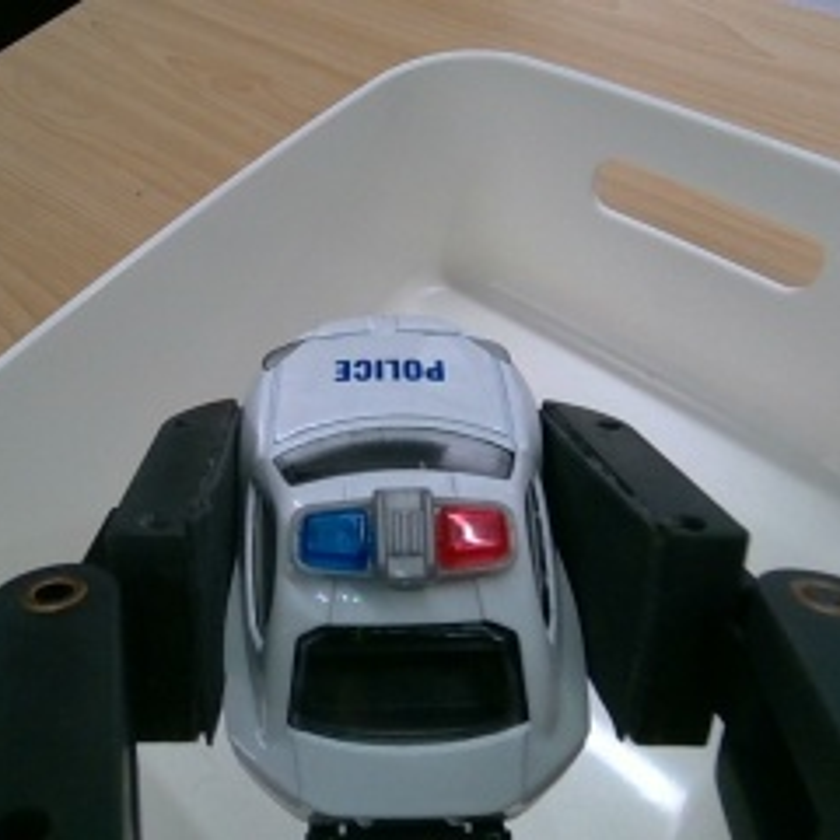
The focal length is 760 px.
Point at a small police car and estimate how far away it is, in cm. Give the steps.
Location: (404, 642)
Endpoints: (239, 570), (561, 570)
Size in the image = 561 - 239 = 322 px
Physical size ≈ 3.6 cm
Distance = focal length × physical size / size in the image = 760 × 3.6 / 322 = 8.5 cm
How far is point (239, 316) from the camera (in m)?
0.242
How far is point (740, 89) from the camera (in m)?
0.353
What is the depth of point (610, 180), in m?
0.334
